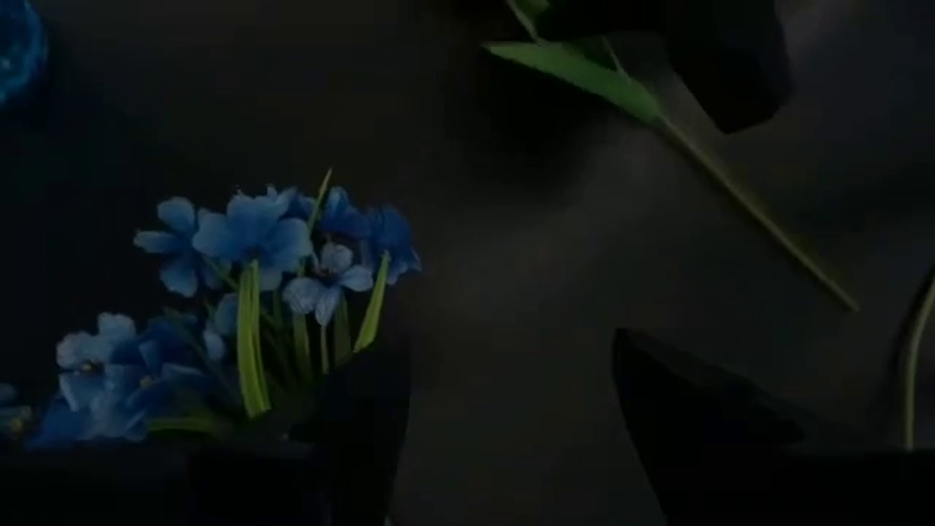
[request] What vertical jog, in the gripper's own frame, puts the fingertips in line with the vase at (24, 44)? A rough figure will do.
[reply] up 7 cm
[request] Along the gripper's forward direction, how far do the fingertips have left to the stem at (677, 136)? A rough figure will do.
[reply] 19 cm
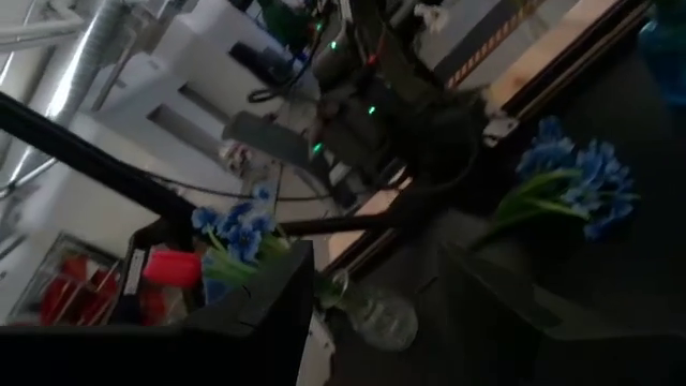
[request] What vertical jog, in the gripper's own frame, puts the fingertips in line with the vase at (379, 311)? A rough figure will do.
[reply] down 23 cm
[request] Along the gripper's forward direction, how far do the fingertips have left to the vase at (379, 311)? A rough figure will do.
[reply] 26 cm
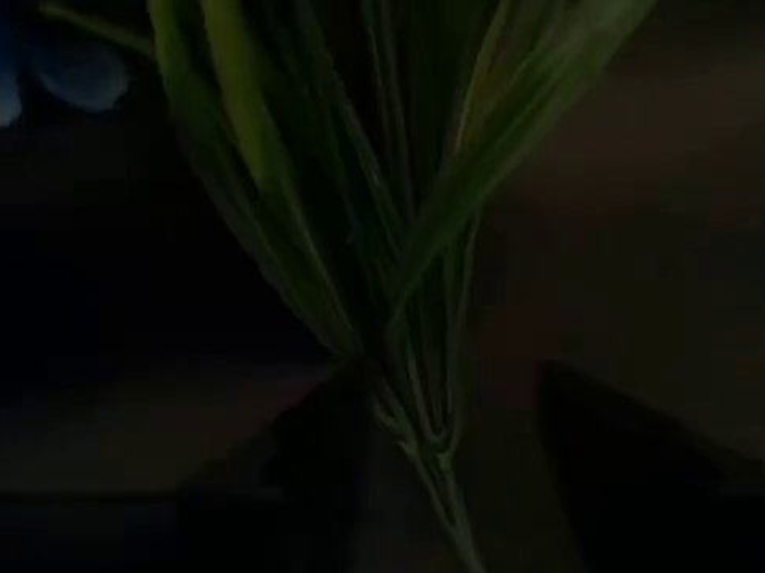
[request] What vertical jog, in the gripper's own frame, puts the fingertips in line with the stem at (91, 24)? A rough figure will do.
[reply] up 7 cm
